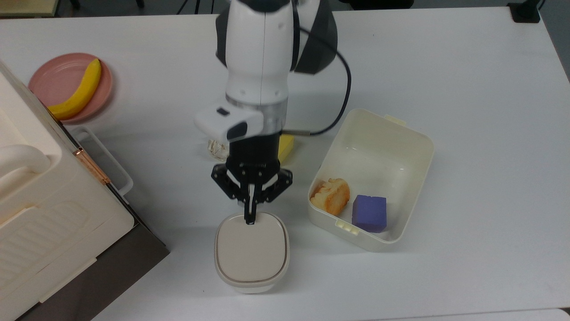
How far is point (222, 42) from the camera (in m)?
0.540
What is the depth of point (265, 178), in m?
0.617
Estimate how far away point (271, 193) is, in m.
0.631
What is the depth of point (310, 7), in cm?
57.4
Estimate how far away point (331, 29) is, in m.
0.572
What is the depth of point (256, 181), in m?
0.613
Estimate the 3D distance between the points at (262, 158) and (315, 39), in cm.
18.7
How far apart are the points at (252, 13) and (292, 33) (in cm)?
6.1
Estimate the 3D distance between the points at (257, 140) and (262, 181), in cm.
8.5
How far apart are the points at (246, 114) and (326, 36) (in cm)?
16.8
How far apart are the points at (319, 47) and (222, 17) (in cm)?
14.1
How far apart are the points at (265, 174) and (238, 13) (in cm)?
24.3
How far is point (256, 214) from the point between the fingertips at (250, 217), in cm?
1.8
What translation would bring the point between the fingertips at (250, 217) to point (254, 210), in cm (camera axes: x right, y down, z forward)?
0.9, -1.4, -2.2
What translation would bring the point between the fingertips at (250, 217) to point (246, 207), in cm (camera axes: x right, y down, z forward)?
-0.3, -2.0, -2.6
